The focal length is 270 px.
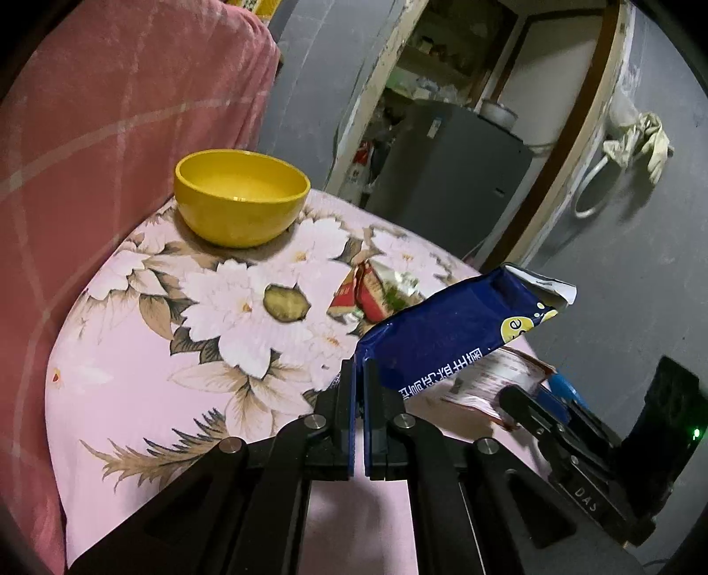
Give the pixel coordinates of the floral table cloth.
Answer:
(146, 376)

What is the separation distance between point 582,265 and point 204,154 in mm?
1044

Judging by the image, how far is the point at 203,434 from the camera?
4.30 inches

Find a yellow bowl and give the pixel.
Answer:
[241, 197]

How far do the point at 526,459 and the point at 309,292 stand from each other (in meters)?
0.24

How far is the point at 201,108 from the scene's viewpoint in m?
0.21

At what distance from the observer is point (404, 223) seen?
1.14m

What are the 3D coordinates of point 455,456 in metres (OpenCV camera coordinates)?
(0.029, 0.045, 0.065)

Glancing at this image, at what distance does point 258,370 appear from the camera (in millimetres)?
152

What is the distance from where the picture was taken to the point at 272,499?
1.80 inches

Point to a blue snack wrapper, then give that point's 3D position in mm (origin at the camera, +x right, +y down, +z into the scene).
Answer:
(447,336), at (41, 17, 116)

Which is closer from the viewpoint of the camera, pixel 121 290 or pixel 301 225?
pixel 121 290

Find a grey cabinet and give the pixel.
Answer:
(447, 177)

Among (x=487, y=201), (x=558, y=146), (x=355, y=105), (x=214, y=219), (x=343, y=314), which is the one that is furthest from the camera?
(x=487, y=201)

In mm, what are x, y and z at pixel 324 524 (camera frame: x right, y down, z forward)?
(-15, 112, 99)

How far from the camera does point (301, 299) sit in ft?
0.70

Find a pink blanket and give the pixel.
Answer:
(111, 111)

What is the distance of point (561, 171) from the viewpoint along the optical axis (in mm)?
661

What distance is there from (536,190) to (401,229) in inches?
31.08

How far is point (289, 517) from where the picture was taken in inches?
1.62

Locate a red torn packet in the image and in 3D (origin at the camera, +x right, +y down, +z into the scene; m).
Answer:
[363,292], at (0.007, -0.005, 0.230)

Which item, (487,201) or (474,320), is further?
(487,201)

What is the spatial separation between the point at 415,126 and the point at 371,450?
1.36m
